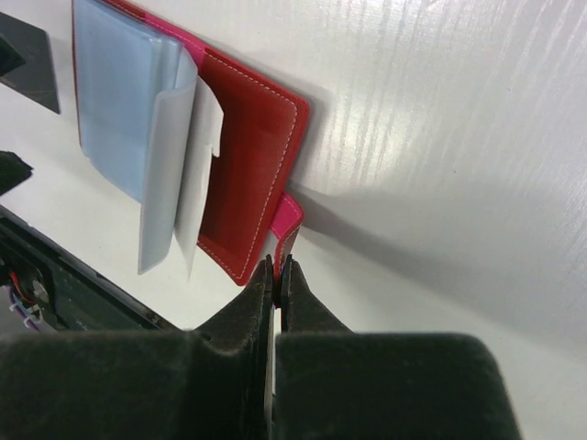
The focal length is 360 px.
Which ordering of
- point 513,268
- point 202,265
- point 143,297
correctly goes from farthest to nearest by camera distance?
point 143,297 > point 202,265 > point 513,268

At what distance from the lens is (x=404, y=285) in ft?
0.511

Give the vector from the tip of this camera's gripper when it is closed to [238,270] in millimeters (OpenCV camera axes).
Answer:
(-25, 7, 46)

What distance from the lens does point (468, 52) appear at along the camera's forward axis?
111 millimetres

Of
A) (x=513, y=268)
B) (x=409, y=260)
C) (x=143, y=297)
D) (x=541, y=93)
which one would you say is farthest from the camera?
(x=143, y=297)

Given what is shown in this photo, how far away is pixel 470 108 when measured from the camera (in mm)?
117

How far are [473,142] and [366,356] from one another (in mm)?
109

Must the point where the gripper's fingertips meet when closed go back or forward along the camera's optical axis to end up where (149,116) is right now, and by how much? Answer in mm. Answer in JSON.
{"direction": "forward", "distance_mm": 27}

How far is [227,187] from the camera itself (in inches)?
7.07

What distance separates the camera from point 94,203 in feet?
0.896

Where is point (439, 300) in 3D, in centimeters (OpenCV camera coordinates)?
(6.0, 3.3, 14.9)

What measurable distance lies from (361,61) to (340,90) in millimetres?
13

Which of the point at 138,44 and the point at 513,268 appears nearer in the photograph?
the point at 513,268

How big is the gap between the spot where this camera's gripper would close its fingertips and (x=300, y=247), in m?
0.032

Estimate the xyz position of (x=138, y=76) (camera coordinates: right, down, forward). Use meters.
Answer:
(-0.075, -0.069, 0.170)

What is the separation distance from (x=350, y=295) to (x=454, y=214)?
2.55 inches

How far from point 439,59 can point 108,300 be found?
34.2 cm

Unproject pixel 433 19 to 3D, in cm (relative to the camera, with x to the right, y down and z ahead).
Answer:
(4.3, -6.4, 11.2)

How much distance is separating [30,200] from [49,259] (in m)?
0.071

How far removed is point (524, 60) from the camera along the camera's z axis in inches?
4.11

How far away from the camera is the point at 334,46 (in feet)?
0.432

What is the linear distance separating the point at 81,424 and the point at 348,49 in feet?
0.437

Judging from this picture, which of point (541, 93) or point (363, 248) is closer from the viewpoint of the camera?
point (541, 93)

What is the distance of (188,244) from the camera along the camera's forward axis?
0.195 m

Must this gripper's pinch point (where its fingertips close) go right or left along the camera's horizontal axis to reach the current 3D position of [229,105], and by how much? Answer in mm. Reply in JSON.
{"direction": "left", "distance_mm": 24}

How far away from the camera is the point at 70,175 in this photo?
27.7cm

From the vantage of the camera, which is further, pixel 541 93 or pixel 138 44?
pixel 138 44
